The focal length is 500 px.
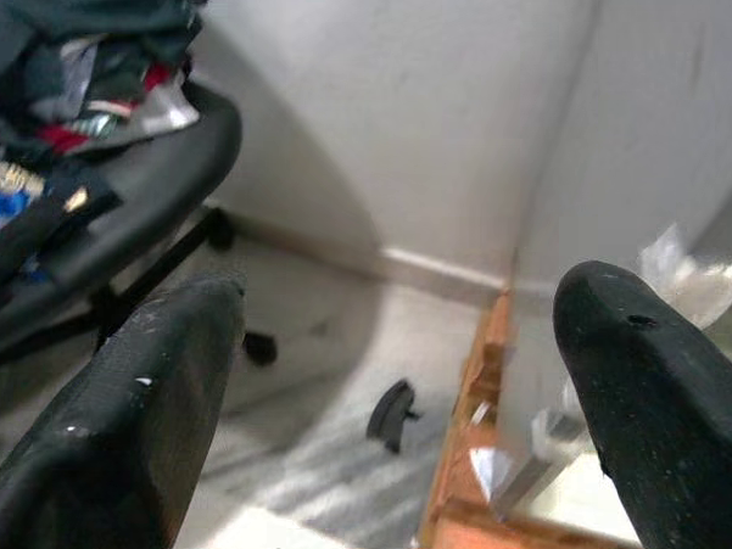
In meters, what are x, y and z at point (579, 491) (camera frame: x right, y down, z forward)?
(0.229, 0.234, 0.527)

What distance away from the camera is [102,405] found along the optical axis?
0.188 ft

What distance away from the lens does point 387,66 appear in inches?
26.58

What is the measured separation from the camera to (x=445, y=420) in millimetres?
839

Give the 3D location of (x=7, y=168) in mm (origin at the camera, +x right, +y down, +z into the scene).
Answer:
(-346, -102, 474)

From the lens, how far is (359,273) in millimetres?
1012

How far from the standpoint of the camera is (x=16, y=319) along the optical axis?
0.47 metres

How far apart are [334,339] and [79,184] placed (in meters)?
0.53

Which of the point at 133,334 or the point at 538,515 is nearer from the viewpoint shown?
the point at 133,334

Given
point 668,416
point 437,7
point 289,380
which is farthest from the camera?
point 289,380

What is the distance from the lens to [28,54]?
1.567 ft

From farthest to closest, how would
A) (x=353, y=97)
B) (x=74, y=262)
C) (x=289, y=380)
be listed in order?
(x=289, y=380) > (x=353, y=97) > (x=74, y=262)

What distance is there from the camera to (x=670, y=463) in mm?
65

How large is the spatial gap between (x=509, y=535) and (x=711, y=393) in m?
0.69

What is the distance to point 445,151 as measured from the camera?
0.75 metres

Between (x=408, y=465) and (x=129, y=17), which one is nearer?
(x=129, y=17)

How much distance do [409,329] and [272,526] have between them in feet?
1.33

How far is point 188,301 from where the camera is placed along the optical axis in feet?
0.26

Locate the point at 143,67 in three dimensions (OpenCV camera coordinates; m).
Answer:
(-0.244, -0.227, 0.539)

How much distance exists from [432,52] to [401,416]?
1.862ft

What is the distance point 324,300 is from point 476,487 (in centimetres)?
49.3

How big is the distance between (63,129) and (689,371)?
60.8cm

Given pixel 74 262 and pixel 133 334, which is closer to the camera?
pixel 133 334
